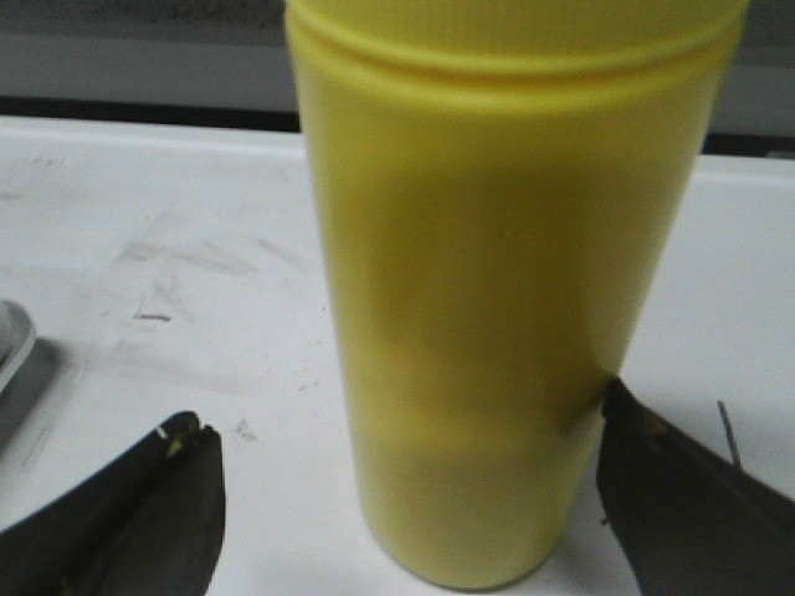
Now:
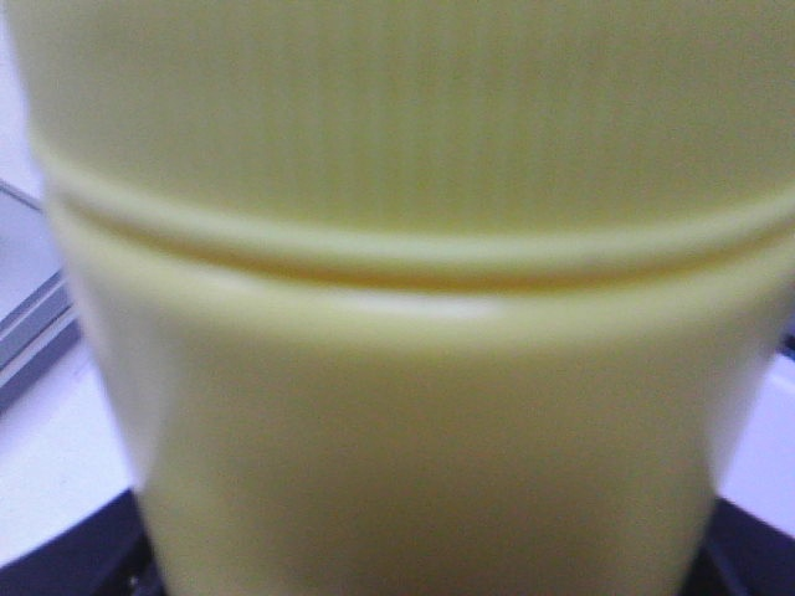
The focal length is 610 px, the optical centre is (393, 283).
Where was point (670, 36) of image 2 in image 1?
out of view
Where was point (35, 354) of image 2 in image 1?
out of view
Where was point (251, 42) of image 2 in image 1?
out of view
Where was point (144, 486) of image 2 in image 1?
moved
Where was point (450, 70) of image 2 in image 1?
out of view
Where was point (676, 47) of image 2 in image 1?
out of view
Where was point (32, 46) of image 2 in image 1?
out of view
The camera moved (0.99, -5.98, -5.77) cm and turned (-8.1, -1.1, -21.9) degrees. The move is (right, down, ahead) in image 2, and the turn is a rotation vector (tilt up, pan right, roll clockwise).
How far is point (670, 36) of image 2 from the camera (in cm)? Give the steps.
Match in image 1: out of view, so can't triangulate
Depth by eye ≈ 5.2 cm
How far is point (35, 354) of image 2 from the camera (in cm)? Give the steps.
Match in image 1: out of view, so can't triangulate
Depth by eye ≈ 24.8 cm
